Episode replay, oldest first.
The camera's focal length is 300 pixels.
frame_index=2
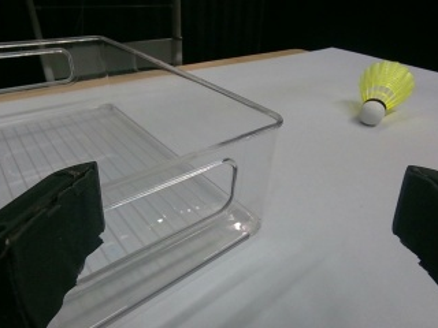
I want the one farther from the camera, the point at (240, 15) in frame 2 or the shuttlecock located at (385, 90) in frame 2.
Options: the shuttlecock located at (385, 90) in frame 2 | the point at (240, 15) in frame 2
the point at (240, 15) in frame 2
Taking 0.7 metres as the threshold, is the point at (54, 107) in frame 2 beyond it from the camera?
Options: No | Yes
No
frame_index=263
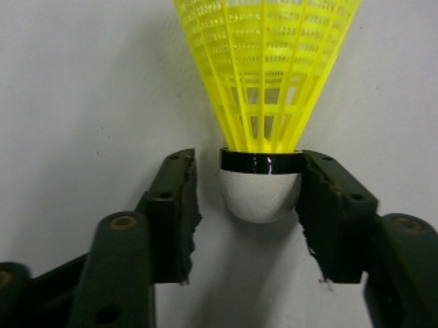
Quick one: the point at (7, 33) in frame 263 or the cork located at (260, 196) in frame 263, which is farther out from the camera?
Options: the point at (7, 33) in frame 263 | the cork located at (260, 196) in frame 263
the point at (7, 33) in frame 263
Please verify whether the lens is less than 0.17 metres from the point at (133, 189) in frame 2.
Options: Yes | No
Yes
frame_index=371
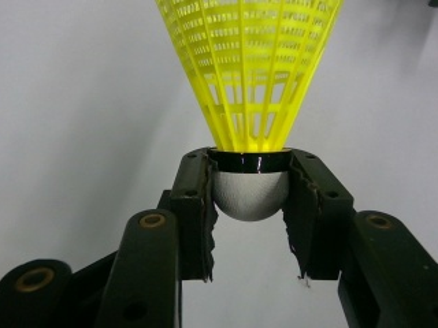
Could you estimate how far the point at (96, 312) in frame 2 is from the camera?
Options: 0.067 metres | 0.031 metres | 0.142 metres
0.142 metres
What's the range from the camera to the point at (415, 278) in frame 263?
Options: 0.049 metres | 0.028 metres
0.049 metres
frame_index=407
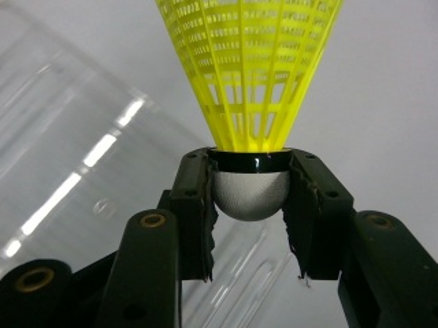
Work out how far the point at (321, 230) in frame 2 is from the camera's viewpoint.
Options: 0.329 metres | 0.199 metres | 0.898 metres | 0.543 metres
0.199 metres
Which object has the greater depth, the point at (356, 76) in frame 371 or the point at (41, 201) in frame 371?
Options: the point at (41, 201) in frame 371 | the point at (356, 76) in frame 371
the point at (356, 76) in frame 371
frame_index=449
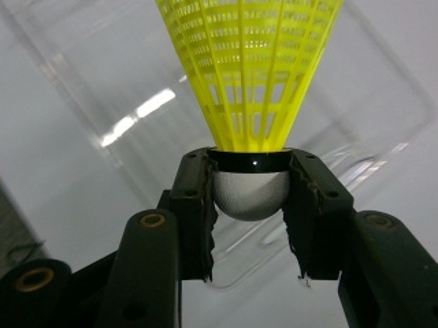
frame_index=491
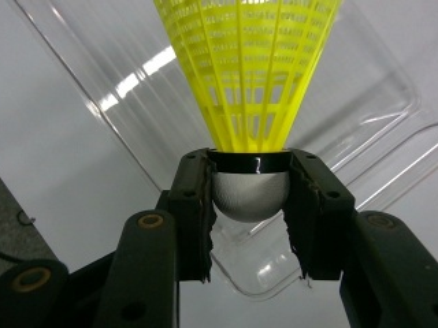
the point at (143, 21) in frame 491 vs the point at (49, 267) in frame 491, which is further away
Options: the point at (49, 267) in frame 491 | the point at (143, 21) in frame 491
the point at (143, 21) in frame 491
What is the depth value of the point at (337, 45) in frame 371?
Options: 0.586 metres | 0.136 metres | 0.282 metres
0.282 metres
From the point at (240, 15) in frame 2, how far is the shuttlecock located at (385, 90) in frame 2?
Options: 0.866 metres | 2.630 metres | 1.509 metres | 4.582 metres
1.509 metres
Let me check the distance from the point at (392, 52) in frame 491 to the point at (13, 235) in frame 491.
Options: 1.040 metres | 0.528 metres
1.040 metres
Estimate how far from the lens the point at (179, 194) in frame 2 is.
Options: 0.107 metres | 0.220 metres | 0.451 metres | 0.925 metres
0.220 metres
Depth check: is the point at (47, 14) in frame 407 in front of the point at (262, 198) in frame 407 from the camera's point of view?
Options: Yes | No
No
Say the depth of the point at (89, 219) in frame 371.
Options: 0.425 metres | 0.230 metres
0.230 metres
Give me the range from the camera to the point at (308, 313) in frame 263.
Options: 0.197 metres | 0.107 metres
0.107 metres
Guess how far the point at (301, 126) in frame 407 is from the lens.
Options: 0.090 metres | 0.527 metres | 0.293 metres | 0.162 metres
0.293 metres
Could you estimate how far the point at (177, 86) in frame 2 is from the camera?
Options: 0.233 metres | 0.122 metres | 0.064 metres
0.233 metres
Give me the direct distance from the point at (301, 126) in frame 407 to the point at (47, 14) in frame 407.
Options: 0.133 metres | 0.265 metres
0.265 metres
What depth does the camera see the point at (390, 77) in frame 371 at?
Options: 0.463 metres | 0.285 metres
0.285 metres
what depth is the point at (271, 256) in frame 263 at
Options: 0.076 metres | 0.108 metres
0.108 metres
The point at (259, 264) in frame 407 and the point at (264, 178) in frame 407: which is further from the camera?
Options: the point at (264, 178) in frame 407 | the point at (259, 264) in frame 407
the point at (259, 264) in frame 407
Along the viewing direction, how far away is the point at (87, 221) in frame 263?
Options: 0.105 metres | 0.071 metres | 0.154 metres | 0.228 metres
0.105 metres
